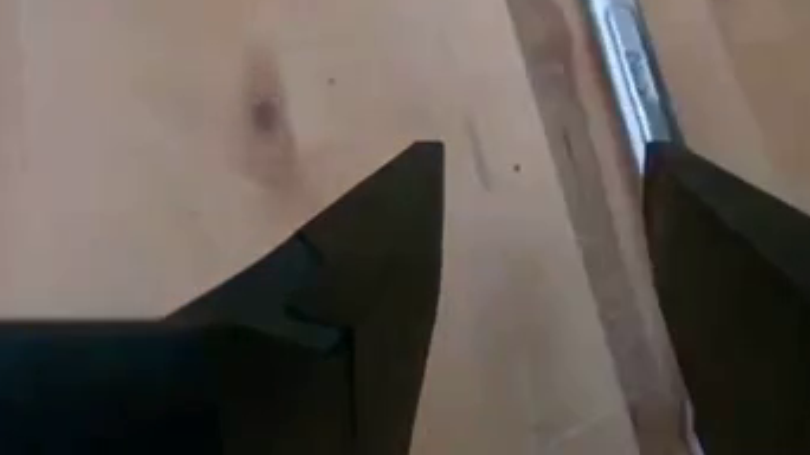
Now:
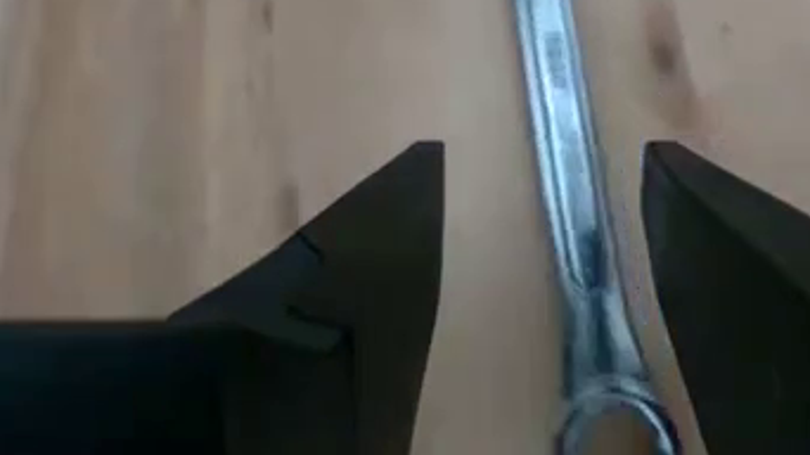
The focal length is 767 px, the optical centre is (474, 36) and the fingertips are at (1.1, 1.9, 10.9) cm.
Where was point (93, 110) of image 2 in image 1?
out of view
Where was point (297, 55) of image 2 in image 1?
out of view
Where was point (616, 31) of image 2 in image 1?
[213, 95]
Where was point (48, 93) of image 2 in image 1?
out of view
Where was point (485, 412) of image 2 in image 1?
out of view
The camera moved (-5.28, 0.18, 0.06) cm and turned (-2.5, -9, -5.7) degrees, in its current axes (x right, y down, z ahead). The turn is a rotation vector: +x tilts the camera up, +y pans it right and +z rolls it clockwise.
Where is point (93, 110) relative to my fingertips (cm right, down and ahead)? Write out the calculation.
Match in image 1: out of view, so can't triangulate
Depth by eye ≈ 13.4 cm
Right of the camera = (x - centre x) · depth / focal length = (93 - 474) · 13.4 / 767 = -6.7 cm
Down from the camera = (y - centre y) · depth / focal length = (110 - 36) · 13.4 / 767 = 1.3 cm
Offset = (right, down, depth) - fingertips = (-6.7, 1.3, 13.4) - (1.1, 1.9, 10.9) = (-7.8, -0.6, 2.5) cm
Would the fingertips close on that exact spot? no
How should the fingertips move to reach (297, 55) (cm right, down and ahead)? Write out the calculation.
Match in image 1: out of view, so can't triangulate
Depth by eye ≈ 14.0 cm
Right of the camera = (x - centre x) · depth / focal length = (297 - 474) · 14.0 / 767 = -3.2 cm
Down from the camera = (y - centre y) · depth / focal length = (55 - 36) · 14.0 / 767 = 0.3 cm
Offset = (right, down, depth) - fingertips = (-3.2, 0.3, 14.0) - (1.1, 1.9, 10.9) = (-4.3, -1.6, 3.1) cm
Would the fingertips close on that exact spot? no
